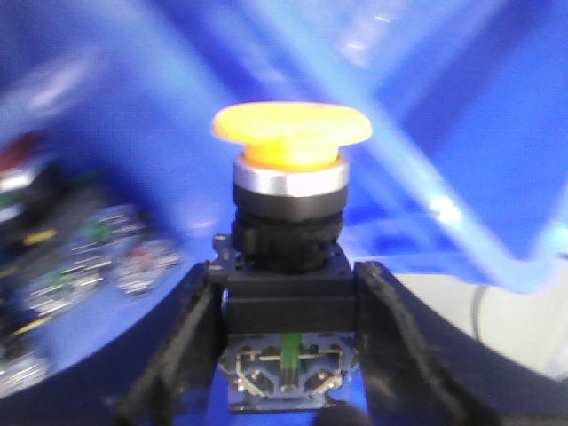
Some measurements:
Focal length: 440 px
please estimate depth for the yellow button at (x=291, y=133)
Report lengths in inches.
About 3.6 in
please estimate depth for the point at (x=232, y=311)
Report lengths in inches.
About 4.1 in
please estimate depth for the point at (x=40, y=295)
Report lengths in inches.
About 9.7 in
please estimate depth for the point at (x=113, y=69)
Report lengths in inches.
About 7.7 in
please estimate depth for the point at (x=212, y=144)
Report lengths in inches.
About 7.9 in
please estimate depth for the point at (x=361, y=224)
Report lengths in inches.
About 9.7 in
